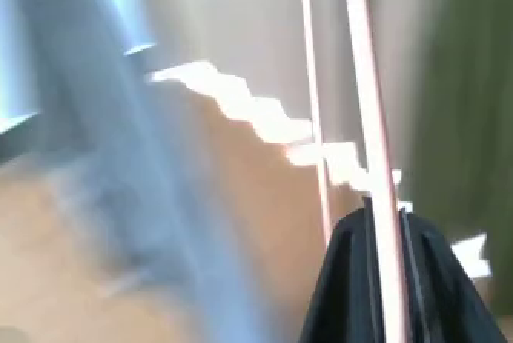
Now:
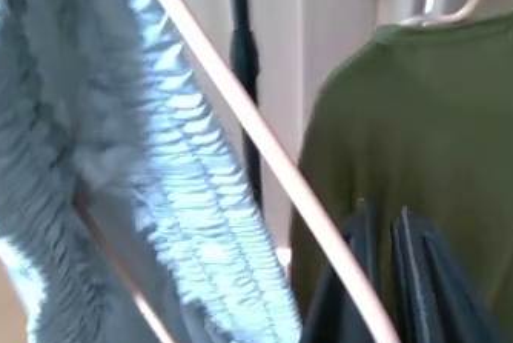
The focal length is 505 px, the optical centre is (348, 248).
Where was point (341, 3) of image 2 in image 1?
out of view
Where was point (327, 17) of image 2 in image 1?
out of view
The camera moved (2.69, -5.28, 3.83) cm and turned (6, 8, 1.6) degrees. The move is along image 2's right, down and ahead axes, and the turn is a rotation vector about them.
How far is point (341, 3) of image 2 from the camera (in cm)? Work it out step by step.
In image 1: out of view, so can't triangulate
Estimated depth: about 64.2 cm
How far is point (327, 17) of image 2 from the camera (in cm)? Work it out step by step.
In image 1: out of view, so can't triangulate
Estimated depth: about 66.3 cm
